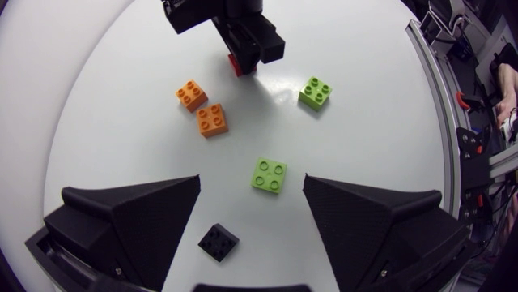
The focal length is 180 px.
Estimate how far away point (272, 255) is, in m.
0.171
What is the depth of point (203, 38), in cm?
29.5
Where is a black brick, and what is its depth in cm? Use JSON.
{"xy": [219, 242], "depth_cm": 16.5}
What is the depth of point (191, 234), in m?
0.187
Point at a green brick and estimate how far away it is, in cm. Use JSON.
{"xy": [269, 173], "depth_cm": 18.4}
